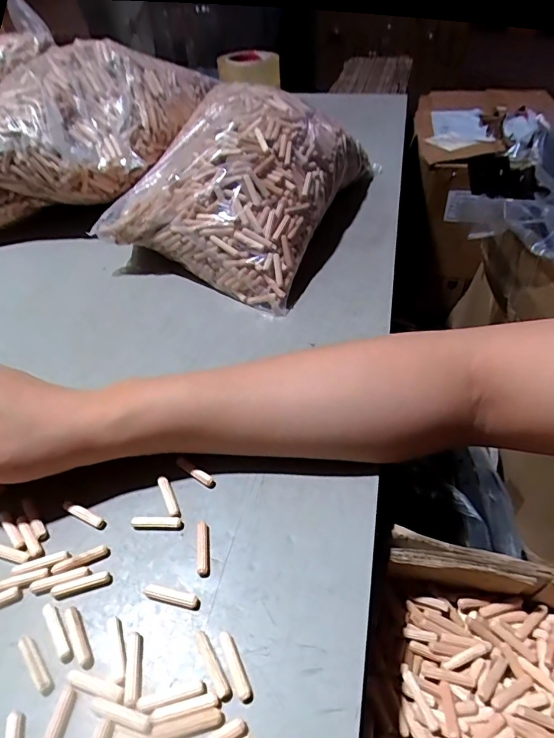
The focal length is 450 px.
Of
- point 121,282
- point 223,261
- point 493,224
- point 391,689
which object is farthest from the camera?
point 493,224

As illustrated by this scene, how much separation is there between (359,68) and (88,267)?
1244 millimetres

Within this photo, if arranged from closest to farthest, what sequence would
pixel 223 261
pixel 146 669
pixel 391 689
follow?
pixel 146 669 → pixel 391 689 → pixel 223 261

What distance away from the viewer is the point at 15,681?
21.0cm

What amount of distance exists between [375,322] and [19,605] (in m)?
0.314

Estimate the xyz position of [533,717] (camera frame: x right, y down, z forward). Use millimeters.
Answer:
(141, 191, 244)

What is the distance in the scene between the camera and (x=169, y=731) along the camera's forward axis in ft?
0.627

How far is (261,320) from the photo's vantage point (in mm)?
399

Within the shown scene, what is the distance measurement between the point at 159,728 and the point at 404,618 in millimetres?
169

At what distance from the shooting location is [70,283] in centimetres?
45.4

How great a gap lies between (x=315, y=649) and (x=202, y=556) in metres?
0.074

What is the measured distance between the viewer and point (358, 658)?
0.690 feet

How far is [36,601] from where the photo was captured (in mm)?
233

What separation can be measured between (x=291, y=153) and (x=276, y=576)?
14.80 inches

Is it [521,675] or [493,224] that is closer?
[521,675]

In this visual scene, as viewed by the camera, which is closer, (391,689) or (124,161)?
(391,689)

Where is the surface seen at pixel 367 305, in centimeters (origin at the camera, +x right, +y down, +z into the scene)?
(8.1, -5.7, 40.0)

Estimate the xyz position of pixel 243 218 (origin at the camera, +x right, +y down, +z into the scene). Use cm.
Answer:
(-3.0, -13.4, 39.7)

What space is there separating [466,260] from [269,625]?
2.842ft

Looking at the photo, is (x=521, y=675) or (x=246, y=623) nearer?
(x=246, y=623)

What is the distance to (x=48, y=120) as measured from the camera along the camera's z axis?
1.523 ft

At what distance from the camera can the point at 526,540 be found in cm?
62.7

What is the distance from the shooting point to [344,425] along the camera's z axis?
0.846 ft
